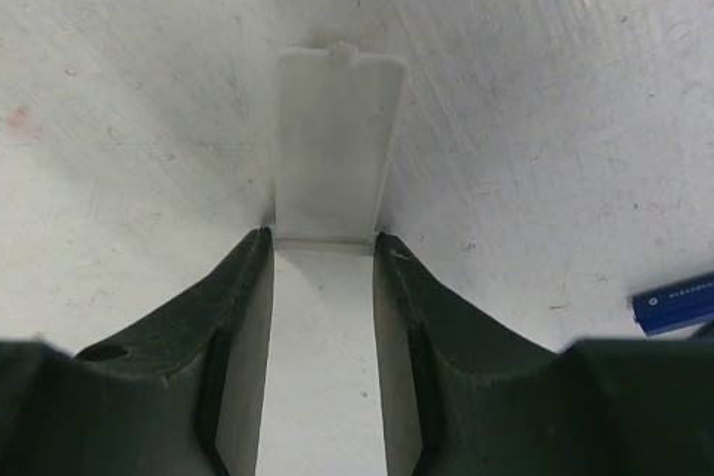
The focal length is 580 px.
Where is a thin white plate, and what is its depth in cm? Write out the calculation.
Location: (338, 95)
Opposite edges: (278, 146), (390, 148)
Apparent size = sqrt((390 - 278)^2 + (148 - 146)^2) = 112 px
Real size ≈ 2.4 cm
Depth = focal length * real size / apparent size = 580 * 2.4 / 112 = 12.4 cm
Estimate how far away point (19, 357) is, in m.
0.033
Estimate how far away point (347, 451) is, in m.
0.248
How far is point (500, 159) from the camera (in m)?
0.129
